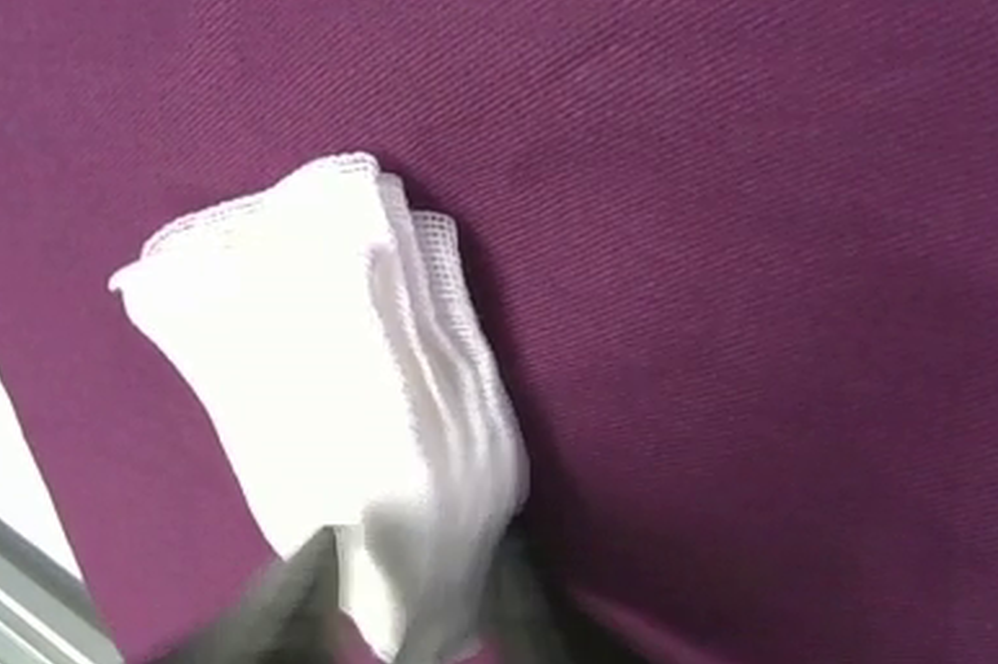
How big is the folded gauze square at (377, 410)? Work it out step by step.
Actual size ~ 6.1 cm
Edges: (246, 198), (482, 580)
Size in pixels = sqrt((482 - 246)**2 + (580 - 198)**2) = 449 px
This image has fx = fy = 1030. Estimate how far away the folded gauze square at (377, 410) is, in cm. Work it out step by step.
Depth = focal length * actual size / size in pixels = 1030 * 6.1 / 449 = 14.0 cm
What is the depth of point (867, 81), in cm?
8.9
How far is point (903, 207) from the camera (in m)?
0.093
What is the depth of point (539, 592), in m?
0.110
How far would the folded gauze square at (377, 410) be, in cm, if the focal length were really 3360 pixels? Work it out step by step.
Depth = focal length * actual size / size in pixels = 3360 * 6.1 / 449 = 45.6 cm
